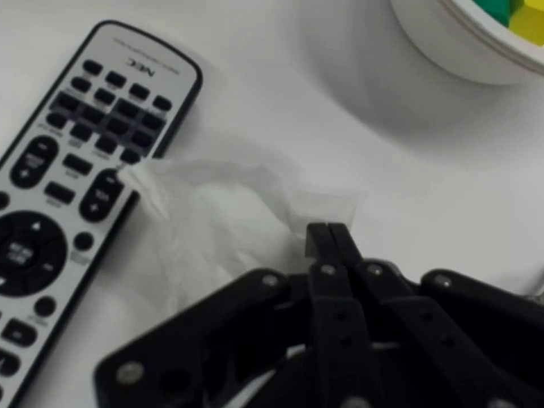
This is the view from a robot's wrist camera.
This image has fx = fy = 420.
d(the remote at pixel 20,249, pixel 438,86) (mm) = 215
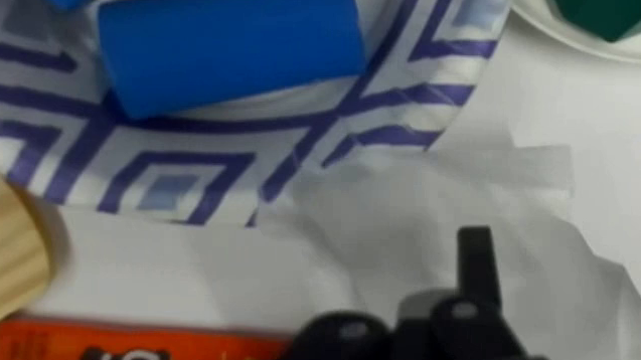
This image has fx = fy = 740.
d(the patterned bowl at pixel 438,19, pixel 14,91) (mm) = 101
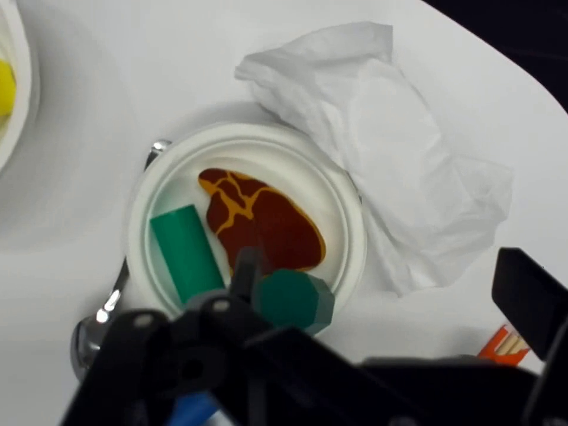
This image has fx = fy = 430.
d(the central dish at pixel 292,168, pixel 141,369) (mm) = 200
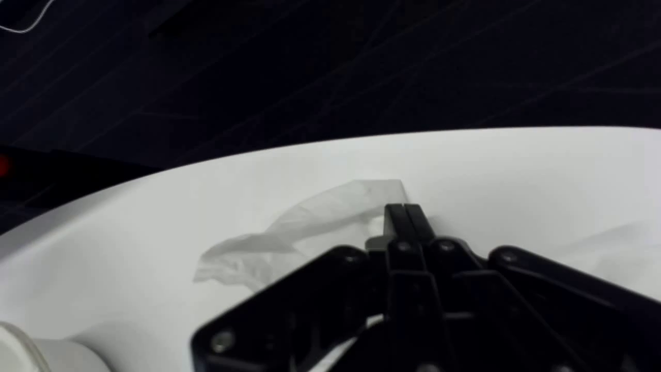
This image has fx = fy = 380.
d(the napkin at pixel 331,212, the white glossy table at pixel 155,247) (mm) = 132
